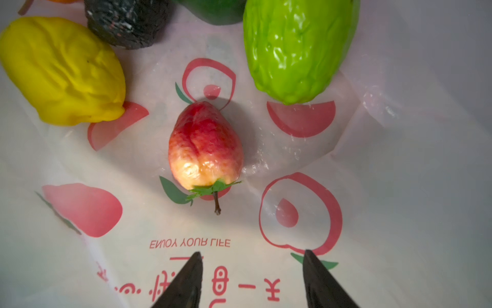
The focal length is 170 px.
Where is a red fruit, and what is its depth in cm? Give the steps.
Location: (205, 145)
Edges: (197, 102), (210, 185)
Span in the image = √((210 − 197)² + (185 − 102)²) = 84 px
Real span ≈ 6.4 cm
Depth = focal length × real span ÷ span in the image = 170 × 6.4 ÷ 84 = 13.0 cm
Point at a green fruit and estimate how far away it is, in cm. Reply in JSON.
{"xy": [298, 50], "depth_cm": 9.5}
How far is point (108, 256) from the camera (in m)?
0.19
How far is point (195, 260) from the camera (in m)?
0.09
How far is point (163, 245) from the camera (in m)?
0.18
